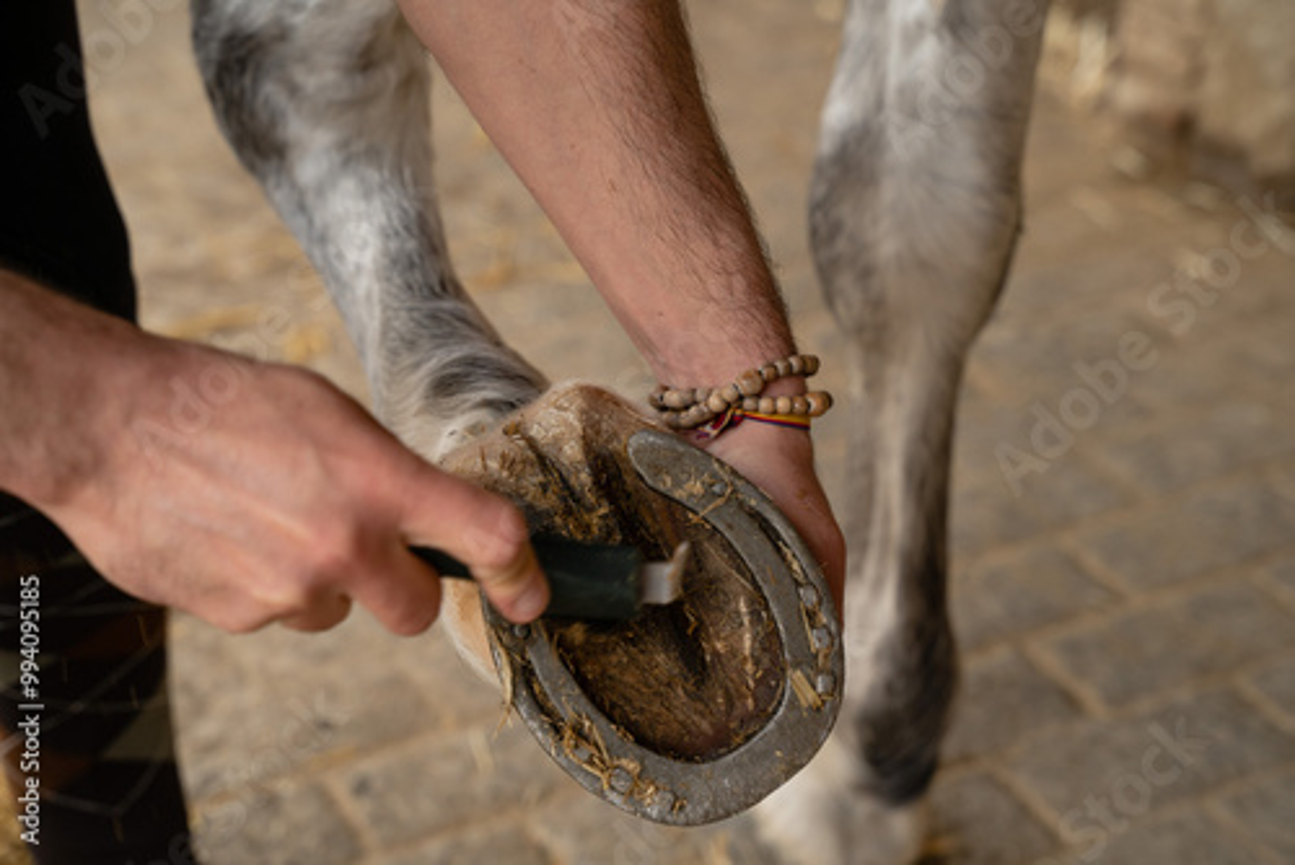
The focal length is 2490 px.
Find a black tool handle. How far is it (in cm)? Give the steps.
Location: (571, 576)
Opposite edges: (410, 550), (638, 586)
Apparent size = sqrt((638 - 410)^2 + (586 - 550)^2) = 231 px
Physical size ≈ 7.8 cm
Distance from the camera = focal length * physical size / apparent size = 2490 * 7.8 / 231 = 84.1 cm
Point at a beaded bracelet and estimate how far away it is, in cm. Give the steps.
Location: (744, 400)
Opposite edges: (653, 407), (827, 392)
Apparent size = sqrt((827 - 653)^2 + (407 - 392)^2) = 175 px
Physical size ≈ 6.6 cm
Distance from the camera = focal length * physical size / apparent size = 2490 * 6.6 / 175 = 93.9 cm
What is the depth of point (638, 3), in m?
0.946
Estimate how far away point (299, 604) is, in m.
0.779
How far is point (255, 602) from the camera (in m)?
0.782
